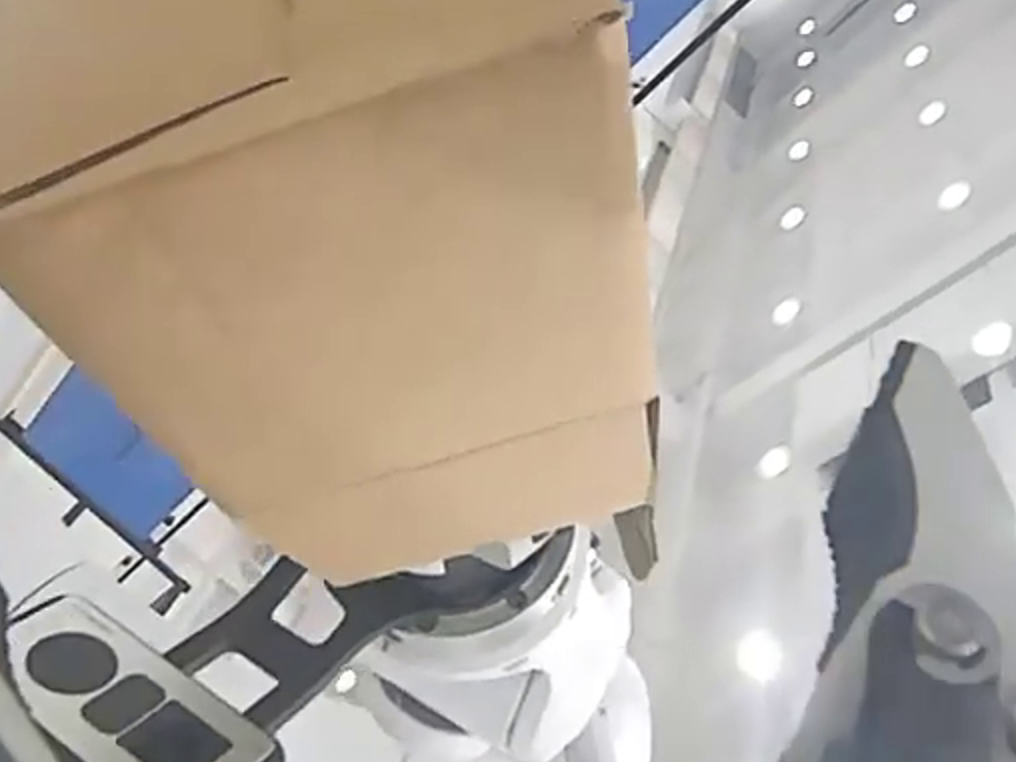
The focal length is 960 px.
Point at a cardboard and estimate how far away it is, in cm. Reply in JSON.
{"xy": [303, 145], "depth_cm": 10.1}
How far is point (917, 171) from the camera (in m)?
7.46
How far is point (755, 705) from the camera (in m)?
5.57
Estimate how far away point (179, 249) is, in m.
0.11
